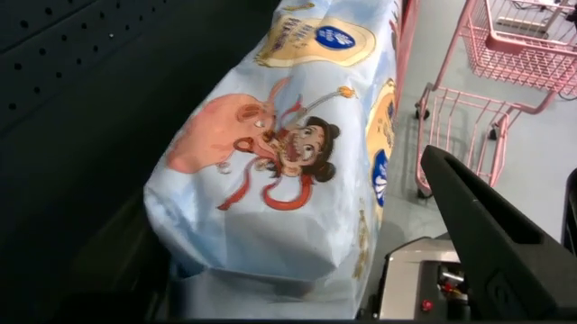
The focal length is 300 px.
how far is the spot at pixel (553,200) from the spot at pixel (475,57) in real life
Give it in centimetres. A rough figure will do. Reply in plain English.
Estimated: 95 centimetres.
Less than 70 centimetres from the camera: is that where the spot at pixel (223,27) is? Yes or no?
yes
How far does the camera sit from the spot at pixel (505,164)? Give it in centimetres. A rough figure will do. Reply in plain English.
Maybe 148 centimetres.
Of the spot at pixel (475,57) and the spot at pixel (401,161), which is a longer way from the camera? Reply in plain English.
I'd go with the spot at pixel (401,161).
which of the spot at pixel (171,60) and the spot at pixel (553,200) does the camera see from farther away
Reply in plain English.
It would be the spot at pixel (553,200).
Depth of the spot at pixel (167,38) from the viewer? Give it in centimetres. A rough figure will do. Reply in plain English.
The spot at pixel (167,38) sits about 36 centimetres away.
